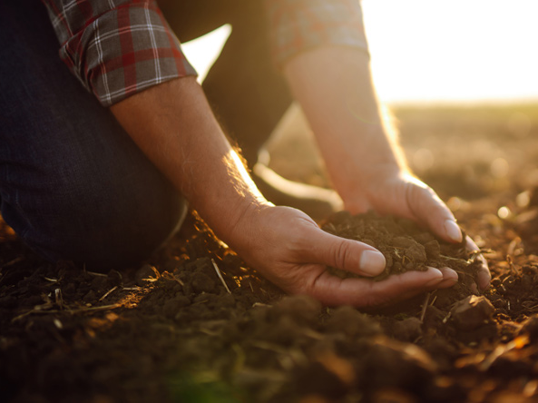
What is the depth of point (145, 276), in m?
0.448
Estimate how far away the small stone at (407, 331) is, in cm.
36.4
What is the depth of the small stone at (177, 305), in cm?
37.6
